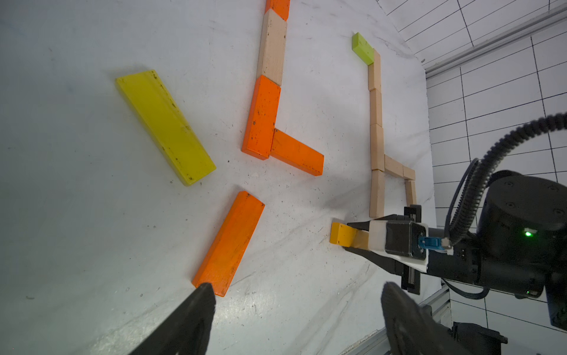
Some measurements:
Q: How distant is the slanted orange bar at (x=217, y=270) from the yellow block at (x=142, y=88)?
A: roughly 5.9 in
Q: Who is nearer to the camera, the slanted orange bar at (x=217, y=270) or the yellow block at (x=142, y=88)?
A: the yellow block
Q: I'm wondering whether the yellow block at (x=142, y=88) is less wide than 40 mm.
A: yep
